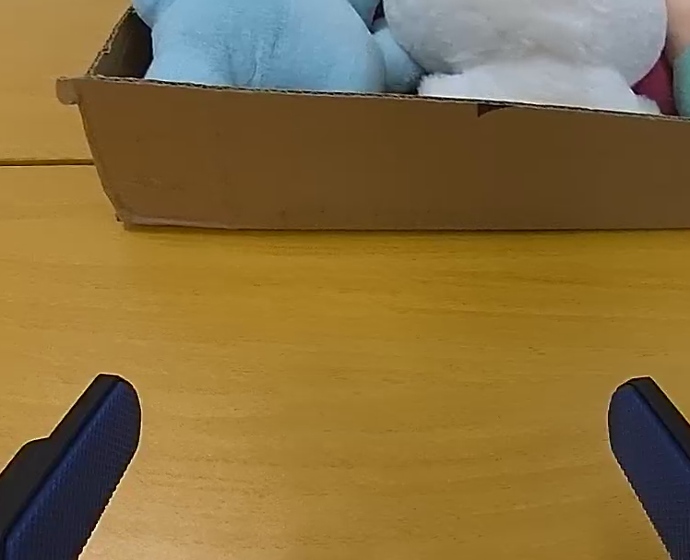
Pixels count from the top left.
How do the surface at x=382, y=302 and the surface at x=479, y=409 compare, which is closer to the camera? surface at x=479, y=409
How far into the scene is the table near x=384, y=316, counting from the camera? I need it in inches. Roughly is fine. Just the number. 10
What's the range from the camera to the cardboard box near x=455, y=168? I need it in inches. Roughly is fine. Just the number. 10
